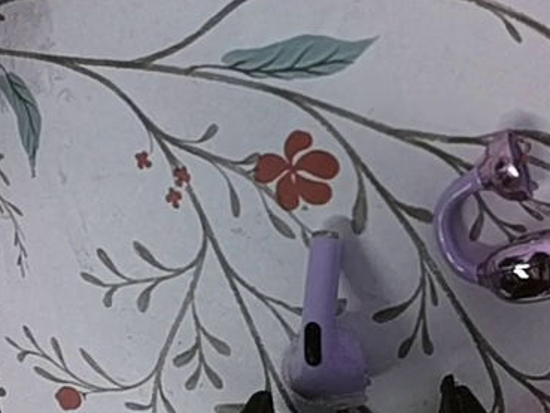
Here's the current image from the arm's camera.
Judging by eye, the stem bud @ [322, 339] is 9 centimetres from the camera.
As the crow flies, pixel [18, 401] to the stem bud @ [322, 339] is 10 centimetres.
The depth of the table @ [99, 172] is 11 centimetres.
Straight-line distance, pixel [258, 133] to the table @ [99, 172]: 4 centimetres.
A straight line from pixel [345, 219] to pixel [112, 202] would be 5 centimetres long.
